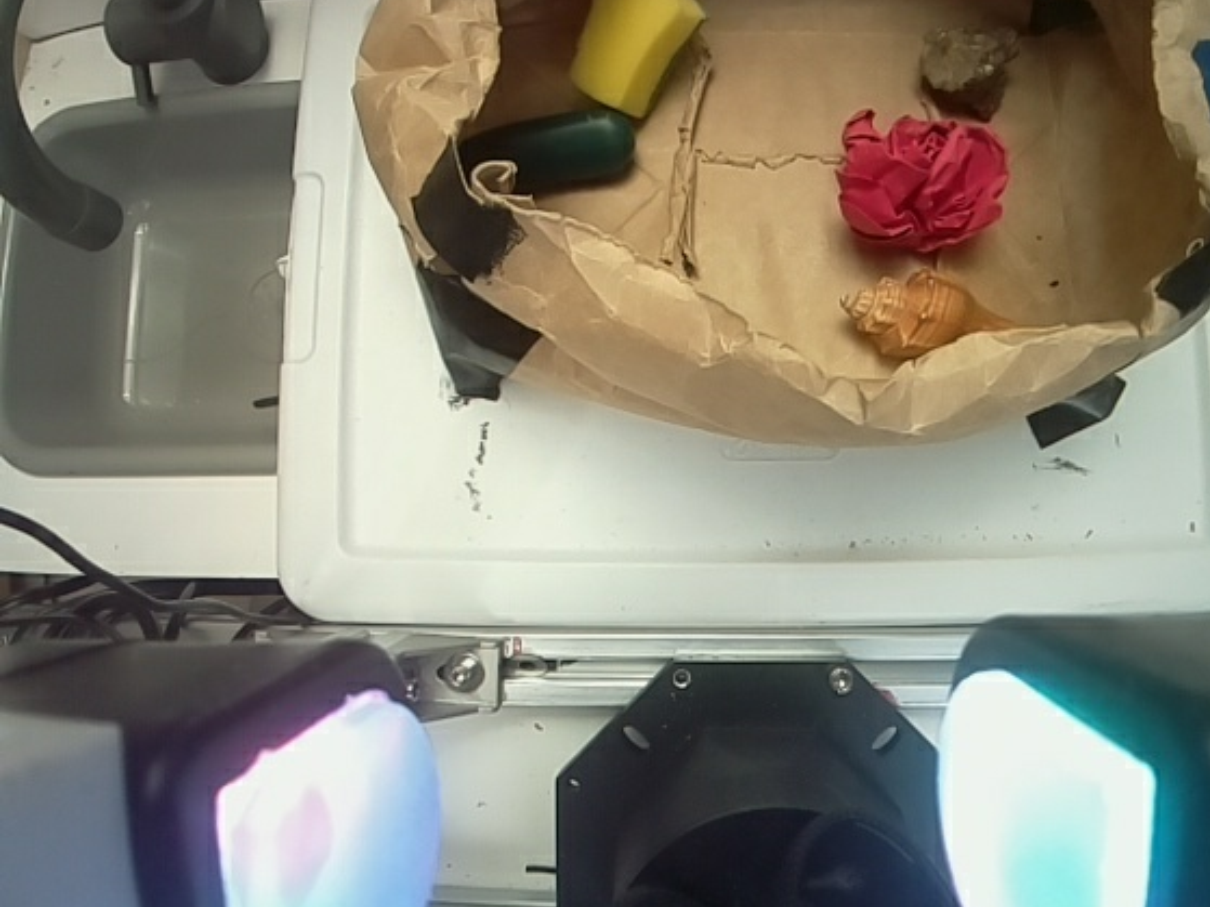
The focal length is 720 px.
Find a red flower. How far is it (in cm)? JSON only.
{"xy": [921, 185], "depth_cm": 24.9}
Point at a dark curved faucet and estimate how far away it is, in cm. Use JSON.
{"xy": [185, 11], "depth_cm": 29.4}
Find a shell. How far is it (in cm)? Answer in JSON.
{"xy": [912, 319], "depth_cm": 26.0}
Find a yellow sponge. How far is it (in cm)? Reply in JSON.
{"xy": [641, 16], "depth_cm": 26.1}
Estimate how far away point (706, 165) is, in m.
0.296
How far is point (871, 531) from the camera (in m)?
0.291
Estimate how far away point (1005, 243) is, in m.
0.287
